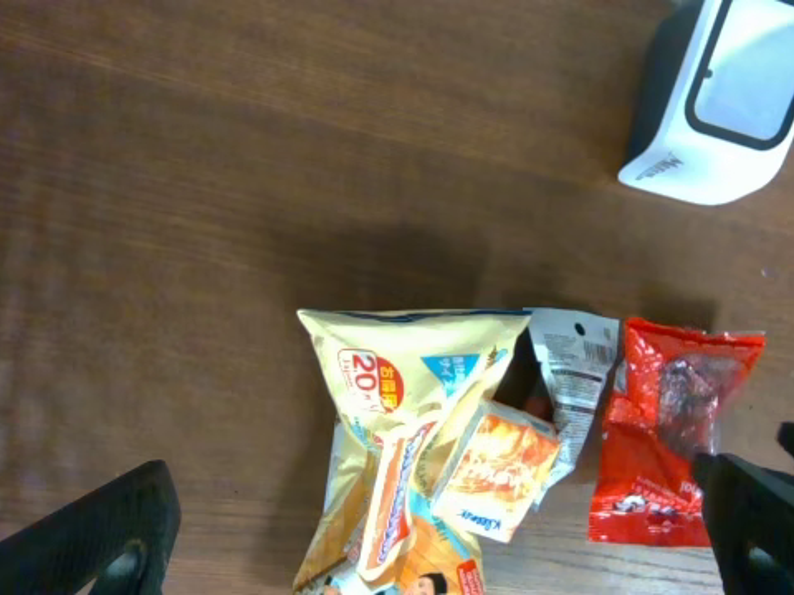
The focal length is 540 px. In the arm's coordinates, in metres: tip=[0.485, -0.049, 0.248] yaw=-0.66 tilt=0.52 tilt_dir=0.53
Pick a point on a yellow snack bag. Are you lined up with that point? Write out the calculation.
Yellow snack bag: pixel (412, 364)
Going straight down, the gripper lands at: (366, 372)
Error right in the image ≈ 0.024 m
Error up in the image ≈ 0.003 m
Image right, in the arm's axes = (cos(yaw), sin(yaw)) = (cos(-0.66), sin(-0.66)) = (0.790, -0.613)
Image up, in the arm's axes = (-sin(yaw), cos(yaw)) = (0.613, 0.790)
Move = error right * image right + error up * image up = 0.024 * (0.790, -0.613) + 0.003 * (0.613, 0.790) = (0.021, -0.012) m
New position = tip + move = (0.485, -0.049) + (0.021, -0.012) = (0.506, -0.061) m
Length of the move = sqrt(0.021^2 + (-0.012)^2) = 0.024 m
Lined up (within 0.02 m)? 0.024 >= 0.02, so no
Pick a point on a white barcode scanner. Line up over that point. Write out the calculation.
White barcode scanner: pixel (738, 50)
Going straight down, the gripper lands at: (366, 372)
Error right in the image ≈ 0.215 m
Error up in the image ≈ 0.187 m
Image right, in the arm's axes = (cos(yaw), sin(yaw)) = (cos(-0.66), sin(-0.66)) = (0.790, -0.613)
Image up, in the arm's axes = (-sin(yaw), cos(yaw)) = (0.613, 0.790)
Move = error right * image right + error up * image up = 0.215 * (0.790, -0.613) + 0.187 * (0.613, 0.790) = (0.284, 0.016) m
New position = tip + move = (0.485, -0.049) + (0.284, 0.016) = (0.769, -0.033) m
Length of the move = sqrt(0.284^2 + 0.016^2) = 0.284 m
Lined up before moving (within 0.02 m)? 0.284 >= 0.02, so no
